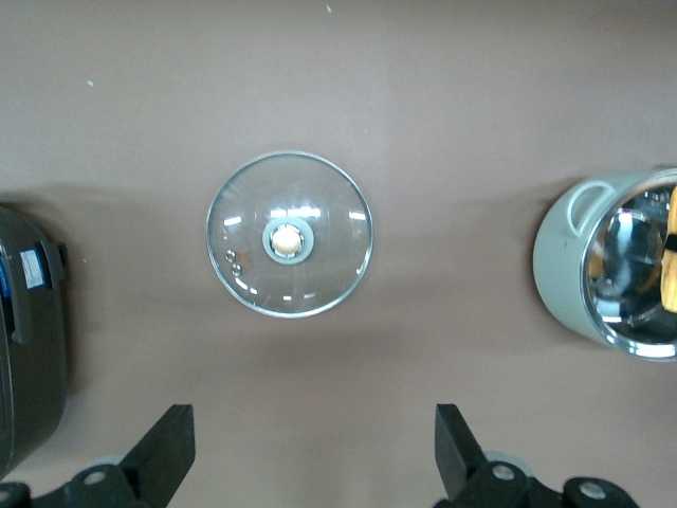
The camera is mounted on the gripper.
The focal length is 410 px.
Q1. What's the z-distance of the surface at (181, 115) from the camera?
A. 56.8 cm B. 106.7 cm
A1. A.

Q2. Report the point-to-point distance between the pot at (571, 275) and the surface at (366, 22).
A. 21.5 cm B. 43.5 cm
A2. B.

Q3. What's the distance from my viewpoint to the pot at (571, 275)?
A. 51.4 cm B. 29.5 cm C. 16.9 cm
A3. A.

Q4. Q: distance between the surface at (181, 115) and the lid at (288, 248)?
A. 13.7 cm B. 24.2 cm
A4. B.

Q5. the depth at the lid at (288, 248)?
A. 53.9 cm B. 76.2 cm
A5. A.

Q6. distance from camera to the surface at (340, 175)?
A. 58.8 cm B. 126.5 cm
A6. A.

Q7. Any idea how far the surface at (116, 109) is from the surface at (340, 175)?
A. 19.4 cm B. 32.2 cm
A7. B.

